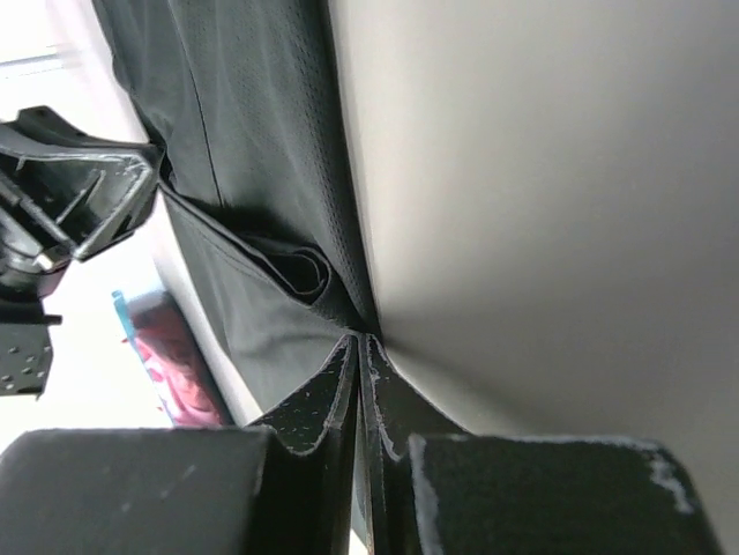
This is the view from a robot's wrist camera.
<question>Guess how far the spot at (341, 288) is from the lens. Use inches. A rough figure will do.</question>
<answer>6 inches.</answer>
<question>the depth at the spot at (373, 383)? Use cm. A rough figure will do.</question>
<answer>10 centimeters.</answer>
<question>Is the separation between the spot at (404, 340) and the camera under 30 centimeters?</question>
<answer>Yep.</answer>
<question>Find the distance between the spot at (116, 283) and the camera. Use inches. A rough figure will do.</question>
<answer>33 inches.</answer>
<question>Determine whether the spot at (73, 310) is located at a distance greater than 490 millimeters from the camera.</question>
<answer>Yep.</answer>
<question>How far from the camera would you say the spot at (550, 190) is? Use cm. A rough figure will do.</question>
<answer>7 centimeters.</answer>
